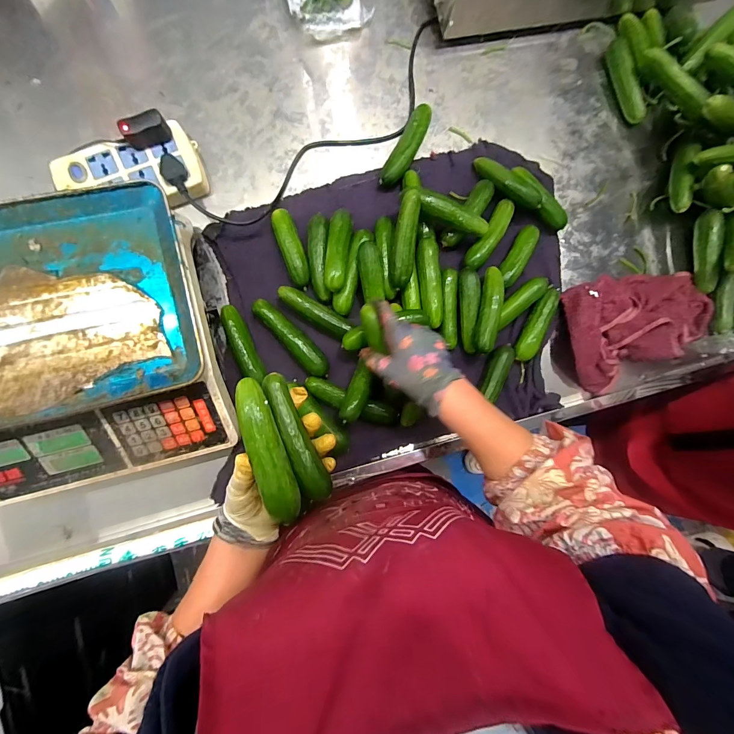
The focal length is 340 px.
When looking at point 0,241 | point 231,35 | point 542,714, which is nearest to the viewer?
point 542,714

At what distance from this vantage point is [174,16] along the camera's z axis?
0.508 m

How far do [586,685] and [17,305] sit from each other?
0.579 m

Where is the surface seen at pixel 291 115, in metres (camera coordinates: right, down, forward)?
(-0.114, -0.380, 0.515)

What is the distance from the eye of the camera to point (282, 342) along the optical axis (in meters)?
0.476

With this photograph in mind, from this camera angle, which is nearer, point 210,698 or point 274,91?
point 210,698

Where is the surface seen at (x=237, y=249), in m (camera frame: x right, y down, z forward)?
(-0.186, -0.168, 0.489)

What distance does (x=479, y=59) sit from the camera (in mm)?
538

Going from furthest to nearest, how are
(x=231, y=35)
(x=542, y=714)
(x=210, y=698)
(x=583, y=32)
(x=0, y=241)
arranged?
(x=583, y=32) → (x=231, y=35) → (x=0, y=241) → (x=210, y=698) → (x=542, y=714)

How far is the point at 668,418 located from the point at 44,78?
1.173m

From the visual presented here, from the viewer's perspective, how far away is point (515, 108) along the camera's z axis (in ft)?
1.794

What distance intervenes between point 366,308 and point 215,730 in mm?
371

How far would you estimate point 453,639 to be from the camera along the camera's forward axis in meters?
0.179

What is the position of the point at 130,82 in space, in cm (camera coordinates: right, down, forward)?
(-34.9, -41.9, 50.1)

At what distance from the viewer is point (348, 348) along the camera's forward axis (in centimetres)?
46.1

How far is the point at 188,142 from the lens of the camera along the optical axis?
473 mm

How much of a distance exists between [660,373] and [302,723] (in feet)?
2.213

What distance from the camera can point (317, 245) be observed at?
0.480 meters

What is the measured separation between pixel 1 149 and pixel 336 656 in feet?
2.361

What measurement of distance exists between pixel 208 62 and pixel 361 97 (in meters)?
0.229

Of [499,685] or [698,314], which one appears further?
[698,314]

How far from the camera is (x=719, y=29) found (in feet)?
1.734

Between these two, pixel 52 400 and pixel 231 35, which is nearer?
pixel 52 400
